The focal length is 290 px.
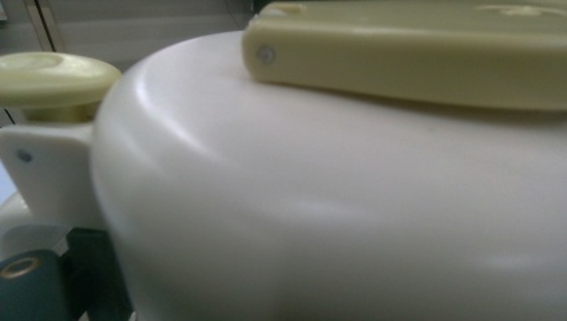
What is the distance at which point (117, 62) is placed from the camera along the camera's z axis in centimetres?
119.7

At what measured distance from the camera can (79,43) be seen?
109.2cm

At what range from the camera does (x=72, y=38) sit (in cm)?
107.1

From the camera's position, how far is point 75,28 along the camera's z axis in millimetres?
1064

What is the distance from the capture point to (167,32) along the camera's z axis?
1.25 metres
